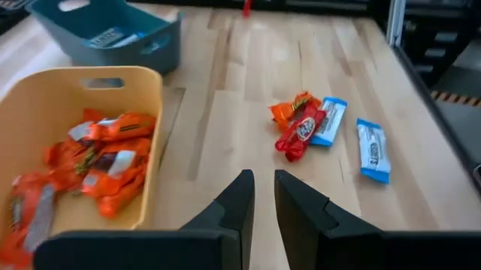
To nudge the single bar at (x=374, y=150) with the gripper, which way should the gripper head, left or right, from the camera's view? Answer: right
If this photo were rotated 180 degrees, would the yellow bin at (x=113, y=75) end up right of centre? Answer: yes
